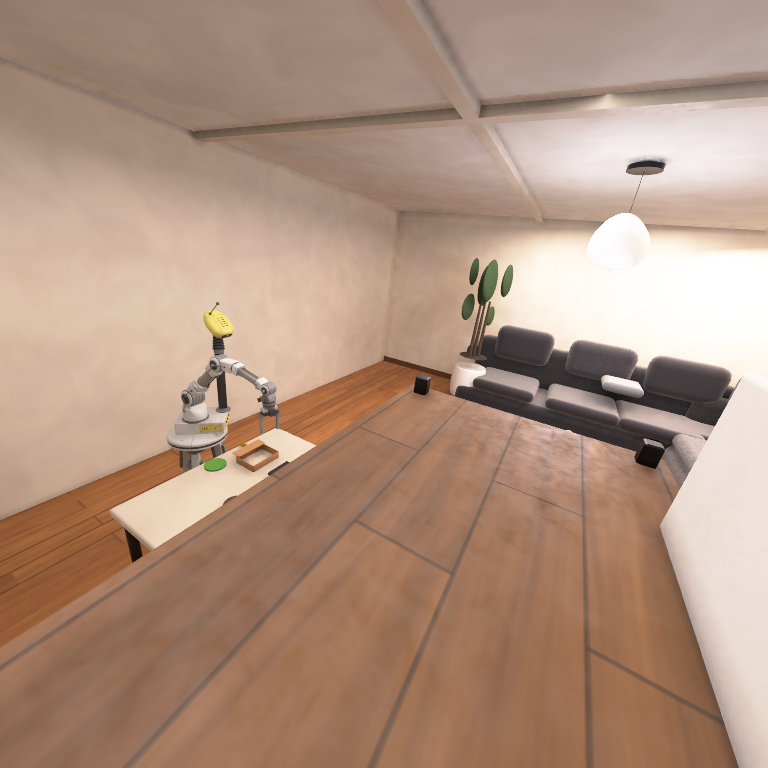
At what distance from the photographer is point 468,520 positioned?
1.316ft

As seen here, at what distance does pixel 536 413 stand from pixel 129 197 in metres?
4.577

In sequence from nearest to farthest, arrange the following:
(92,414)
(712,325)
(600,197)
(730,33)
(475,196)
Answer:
(730,33) < (92,414) < (600,197) < (475,196) < (712,325)

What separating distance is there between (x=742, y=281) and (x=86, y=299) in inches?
256.15

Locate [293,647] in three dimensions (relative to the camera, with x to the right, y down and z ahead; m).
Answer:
(-0.070, 0.205, 0.254)

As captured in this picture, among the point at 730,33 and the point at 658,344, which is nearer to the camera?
the point at 730,33

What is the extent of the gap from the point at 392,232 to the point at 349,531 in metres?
5.870

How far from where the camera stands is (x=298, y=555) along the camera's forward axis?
329mm

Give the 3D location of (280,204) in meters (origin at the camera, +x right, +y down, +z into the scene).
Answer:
(-1.100, -1.908, 3.463)

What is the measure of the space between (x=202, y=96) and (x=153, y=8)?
2.657 feet

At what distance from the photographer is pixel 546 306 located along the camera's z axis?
16.027 feet

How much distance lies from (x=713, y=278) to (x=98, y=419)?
6.553 m

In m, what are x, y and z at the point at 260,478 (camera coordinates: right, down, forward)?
(-0.643, 0.492, 1.698)

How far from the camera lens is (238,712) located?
0.707 ft

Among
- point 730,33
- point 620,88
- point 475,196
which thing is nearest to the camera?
point 730,33

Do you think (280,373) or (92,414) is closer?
(92,414)

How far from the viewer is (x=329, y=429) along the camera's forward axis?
382.8 cm

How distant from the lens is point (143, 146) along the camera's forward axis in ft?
7.660

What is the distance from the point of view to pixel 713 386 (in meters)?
3.771

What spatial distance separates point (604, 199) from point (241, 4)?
3.336 metres

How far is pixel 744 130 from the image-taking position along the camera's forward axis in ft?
5.017

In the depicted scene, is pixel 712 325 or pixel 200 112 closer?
pixel 200 112

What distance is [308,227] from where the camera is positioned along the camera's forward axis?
389.1 centimetres
